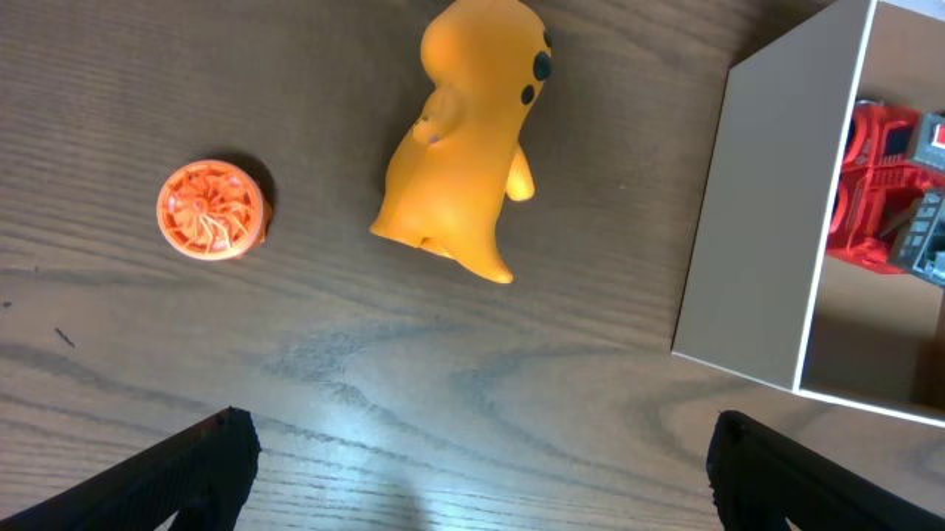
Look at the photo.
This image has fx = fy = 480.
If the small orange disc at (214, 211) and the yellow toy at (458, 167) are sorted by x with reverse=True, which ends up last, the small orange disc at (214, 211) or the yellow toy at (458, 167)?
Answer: The small orange disc
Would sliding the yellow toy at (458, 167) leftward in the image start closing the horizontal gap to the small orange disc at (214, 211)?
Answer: Yes
